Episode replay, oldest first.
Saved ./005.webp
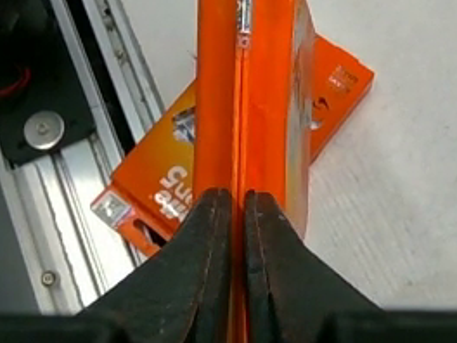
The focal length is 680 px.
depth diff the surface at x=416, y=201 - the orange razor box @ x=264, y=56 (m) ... 0.318
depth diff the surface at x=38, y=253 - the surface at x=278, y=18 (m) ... 0.322
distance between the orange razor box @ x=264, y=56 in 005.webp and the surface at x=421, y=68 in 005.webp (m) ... 0.373
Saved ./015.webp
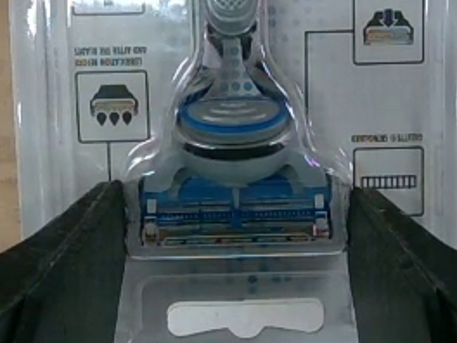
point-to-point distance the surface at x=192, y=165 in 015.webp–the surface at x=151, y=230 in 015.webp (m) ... 0.017
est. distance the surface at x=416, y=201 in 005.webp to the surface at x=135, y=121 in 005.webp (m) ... 0.210
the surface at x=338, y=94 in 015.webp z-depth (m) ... 0.144
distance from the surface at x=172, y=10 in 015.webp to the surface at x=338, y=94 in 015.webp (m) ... 0.039
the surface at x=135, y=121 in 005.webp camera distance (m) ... 0.508
